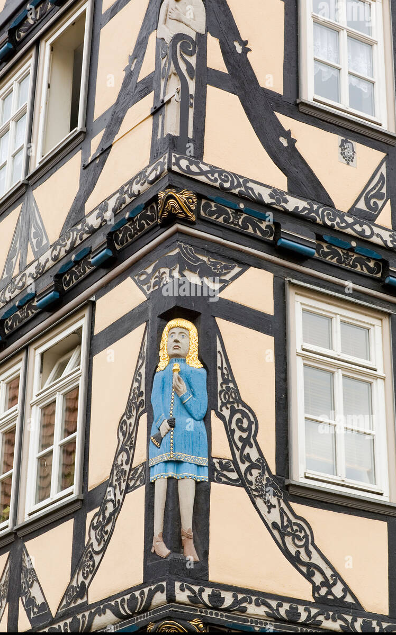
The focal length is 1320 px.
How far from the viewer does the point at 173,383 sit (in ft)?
30.8

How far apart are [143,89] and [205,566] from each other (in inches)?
162

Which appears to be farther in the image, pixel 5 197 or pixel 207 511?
pixel 5 197

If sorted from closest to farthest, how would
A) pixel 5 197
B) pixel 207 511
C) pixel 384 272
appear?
pixel 207 511
pixel 384 272
pixel 5 197

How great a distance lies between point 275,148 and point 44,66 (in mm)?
3190

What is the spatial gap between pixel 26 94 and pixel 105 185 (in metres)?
2.71

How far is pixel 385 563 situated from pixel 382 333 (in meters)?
1.97

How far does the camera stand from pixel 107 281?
10.7 metres

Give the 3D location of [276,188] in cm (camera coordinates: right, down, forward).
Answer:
(63, -104, 1061)

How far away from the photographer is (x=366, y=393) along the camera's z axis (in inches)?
419

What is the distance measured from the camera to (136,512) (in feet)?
30.9

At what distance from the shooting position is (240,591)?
9025 millimetres

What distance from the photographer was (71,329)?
36.5ft

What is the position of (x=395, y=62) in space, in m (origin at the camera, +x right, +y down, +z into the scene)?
(1.81, -2.33, 12.09)

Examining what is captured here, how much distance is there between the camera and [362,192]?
11.3 m

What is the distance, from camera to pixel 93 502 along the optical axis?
10.0 metres

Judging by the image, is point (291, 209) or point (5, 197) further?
point (5, 197)

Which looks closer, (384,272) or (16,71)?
(384,272)

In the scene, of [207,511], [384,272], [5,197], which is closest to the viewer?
[207,511]

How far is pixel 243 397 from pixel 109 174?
2.47 m

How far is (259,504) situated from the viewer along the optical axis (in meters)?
9.44

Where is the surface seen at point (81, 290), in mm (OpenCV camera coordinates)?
(-975, -223, 11017)
